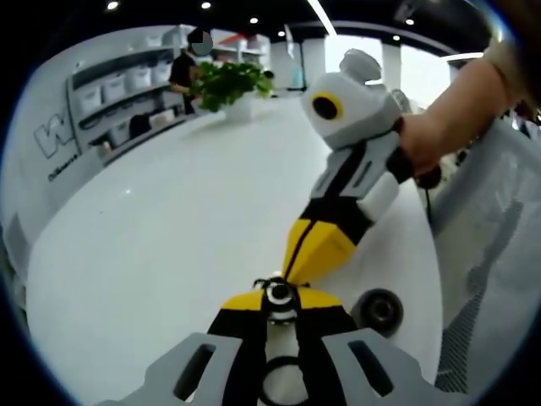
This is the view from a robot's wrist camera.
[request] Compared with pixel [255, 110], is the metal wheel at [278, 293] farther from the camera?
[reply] no
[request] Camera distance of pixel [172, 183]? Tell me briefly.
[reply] Somewhere near 0.318 metres.
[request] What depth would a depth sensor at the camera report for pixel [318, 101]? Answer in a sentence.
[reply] The camera is 0.127 metres from pixel [318, 101].
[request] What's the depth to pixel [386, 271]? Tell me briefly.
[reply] About 0.141 metres from the camera.
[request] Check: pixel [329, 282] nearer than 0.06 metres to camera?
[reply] no
